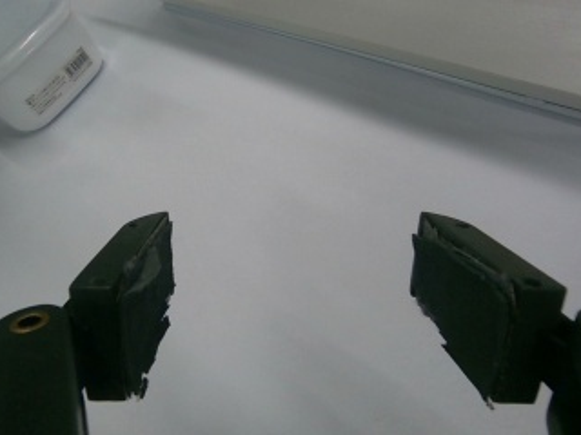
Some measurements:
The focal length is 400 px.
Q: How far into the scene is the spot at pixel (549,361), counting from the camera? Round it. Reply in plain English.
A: About 0.07 m from the camera.
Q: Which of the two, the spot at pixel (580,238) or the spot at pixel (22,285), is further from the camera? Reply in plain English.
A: The spot at pixel (22,285) is more distant.
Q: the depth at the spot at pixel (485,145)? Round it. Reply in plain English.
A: About 0.23 m.
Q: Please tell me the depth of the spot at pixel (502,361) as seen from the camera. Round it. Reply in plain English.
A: The camera is 0.07 m from the spot at pixel (502,361).
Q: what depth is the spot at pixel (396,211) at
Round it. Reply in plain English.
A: It's 0.22 m away.
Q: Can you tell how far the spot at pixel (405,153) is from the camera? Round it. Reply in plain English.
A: About 0.24 m from the camera.
